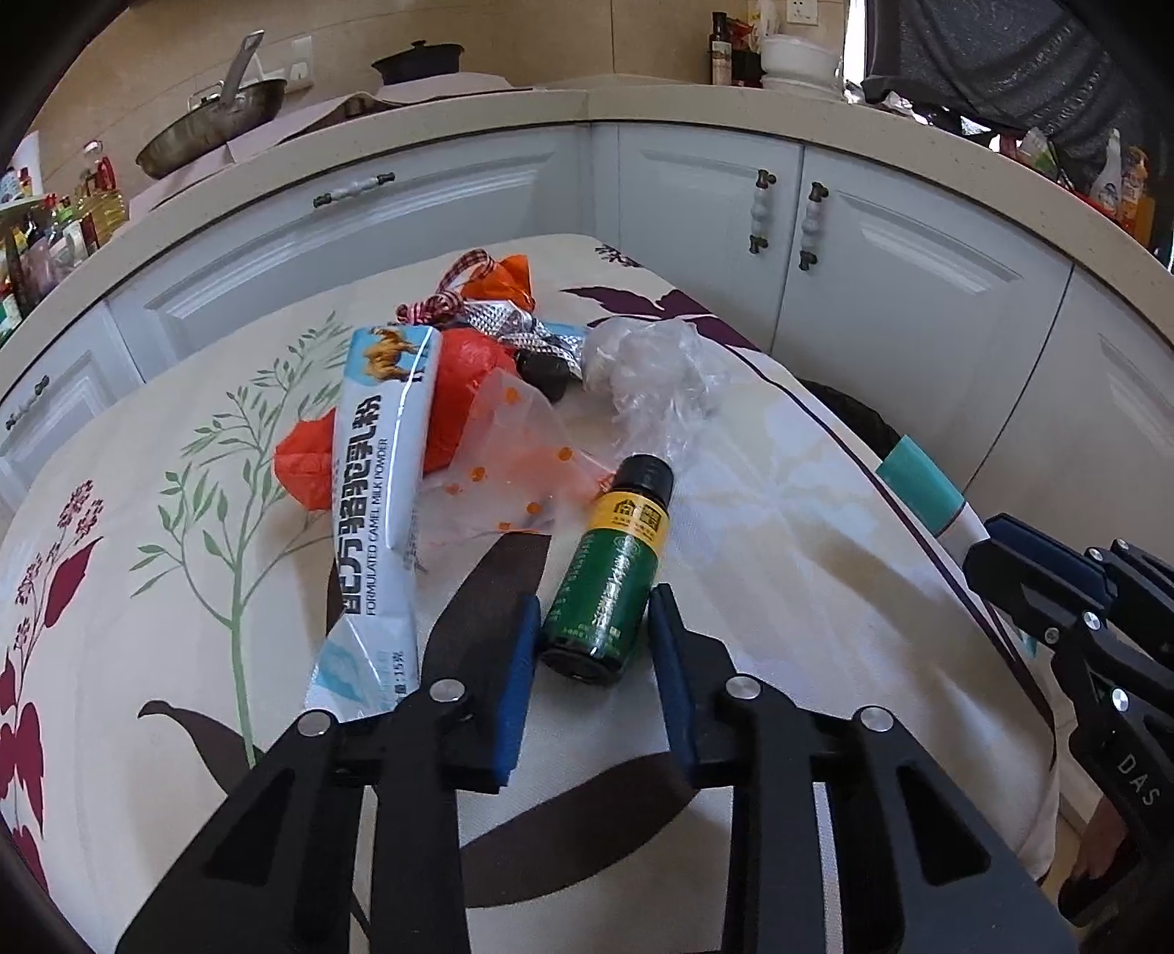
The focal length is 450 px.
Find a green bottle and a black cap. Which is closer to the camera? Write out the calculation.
Green bottle: pixel (596, 610), depth ≈ 10.5 cm
Black cap: pixel (642, 472), depth ≈ 13.7 cm
Depths: 10.5 < 13.7
Closer: green bottle
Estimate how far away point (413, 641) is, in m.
0.104
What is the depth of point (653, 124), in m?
0.509
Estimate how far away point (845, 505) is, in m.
0.152
